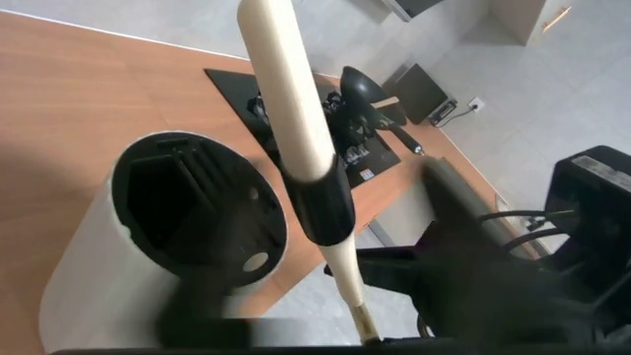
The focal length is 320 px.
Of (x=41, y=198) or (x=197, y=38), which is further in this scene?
(x=197, y=38)

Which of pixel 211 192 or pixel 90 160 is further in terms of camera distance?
pixel 90 160

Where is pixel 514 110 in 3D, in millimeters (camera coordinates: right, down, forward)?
(1067, -368, 1707)

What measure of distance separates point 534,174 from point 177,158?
1.93 metres

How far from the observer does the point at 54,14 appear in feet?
1.69

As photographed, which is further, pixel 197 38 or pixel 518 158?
pixel 518 158

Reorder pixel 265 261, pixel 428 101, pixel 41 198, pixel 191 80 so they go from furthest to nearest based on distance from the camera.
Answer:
pixel 428 101 > pixel 191 80 > pixel 41 198 > pixel 265 261

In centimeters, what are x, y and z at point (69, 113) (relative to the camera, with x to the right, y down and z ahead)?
(-33.4, -8.8, 42.5)

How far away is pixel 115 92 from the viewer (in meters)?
0.51

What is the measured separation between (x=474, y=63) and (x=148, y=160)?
6.296 ft

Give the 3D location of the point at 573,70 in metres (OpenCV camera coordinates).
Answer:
(1.294, -0.546, 1.587)

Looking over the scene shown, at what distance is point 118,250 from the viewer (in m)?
0.20

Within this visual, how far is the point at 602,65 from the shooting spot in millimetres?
1511

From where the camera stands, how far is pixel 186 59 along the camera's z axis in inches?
28.31

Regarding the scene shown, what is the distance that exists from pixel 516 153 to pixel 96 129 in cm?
189.1

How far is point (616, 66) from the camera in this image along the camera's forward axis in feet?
4.83

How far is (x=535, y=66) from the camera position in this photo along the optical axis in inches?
64.54

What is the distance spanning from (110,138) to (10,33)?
19.8 cm

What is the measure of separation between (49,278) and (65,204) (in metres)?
0.09

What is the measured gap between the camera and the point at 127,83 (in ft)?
1.76

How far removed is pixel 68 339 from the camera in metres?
0.25

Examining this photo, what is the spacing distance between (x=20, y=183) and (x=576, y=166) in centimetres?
50.7

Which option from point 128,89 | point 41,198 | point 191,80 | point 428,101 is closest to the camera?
point 41,198
